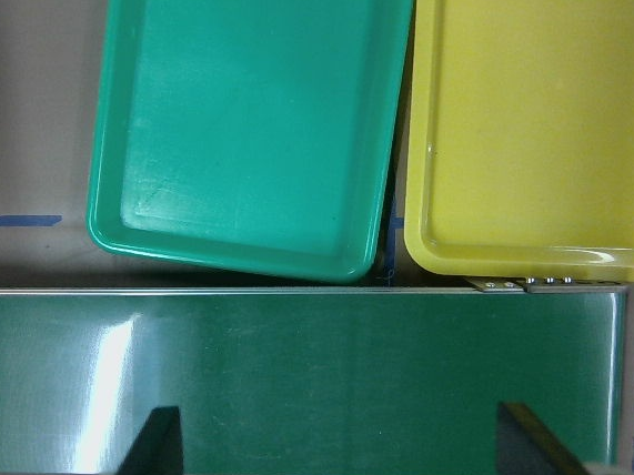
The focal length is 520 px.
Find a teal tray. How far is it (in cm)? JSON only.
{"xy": [248, 91], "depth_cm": 45.7}
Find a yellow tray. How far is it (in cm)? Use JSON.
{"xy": [530, 157], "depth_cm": 45.3}
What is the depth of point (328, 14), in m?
0.449
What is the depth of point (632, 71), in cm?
44.4
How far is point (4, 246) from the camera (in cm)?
47.9
